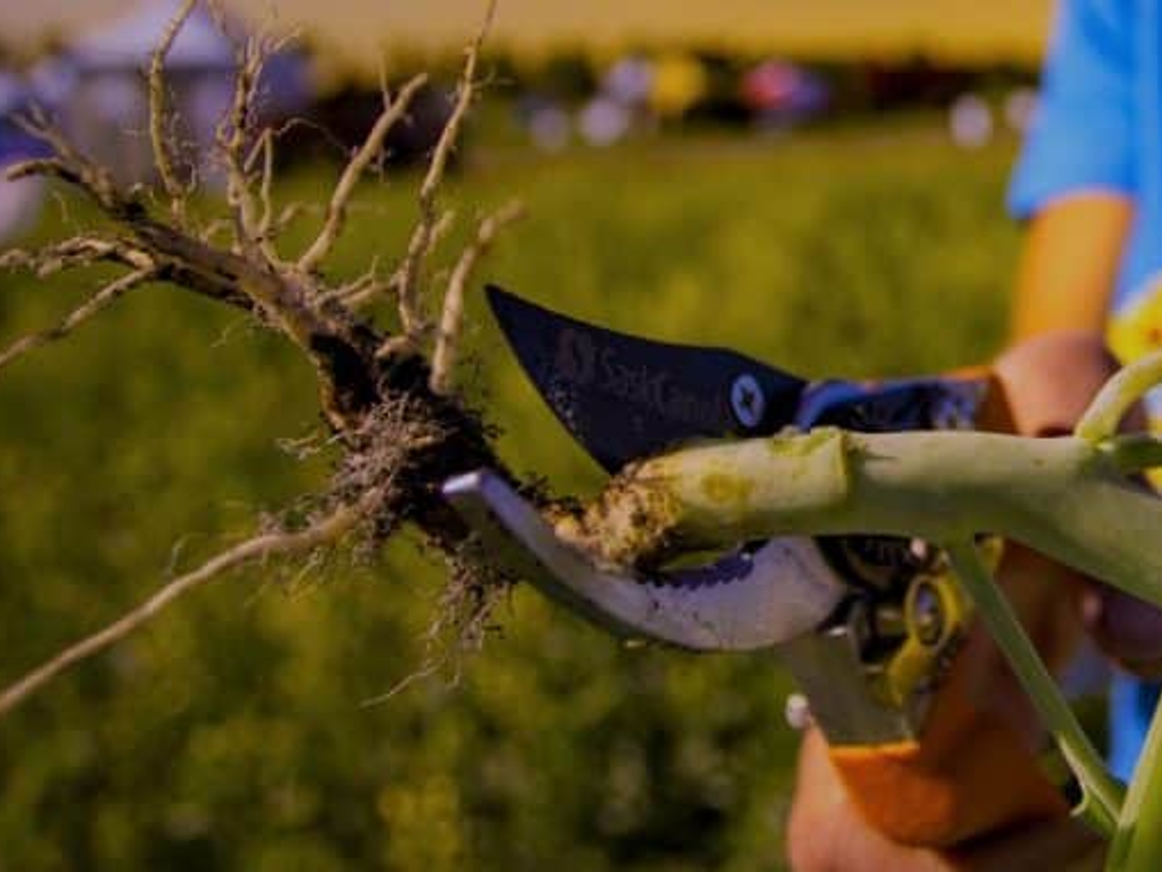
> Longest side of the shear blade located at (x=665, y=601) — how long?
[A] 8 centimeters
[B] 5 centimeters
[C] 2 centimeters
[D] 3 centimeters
[A]
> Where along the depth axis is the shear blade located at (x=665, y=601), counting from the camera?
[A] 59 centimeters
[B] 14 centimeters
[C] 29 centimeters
[A]
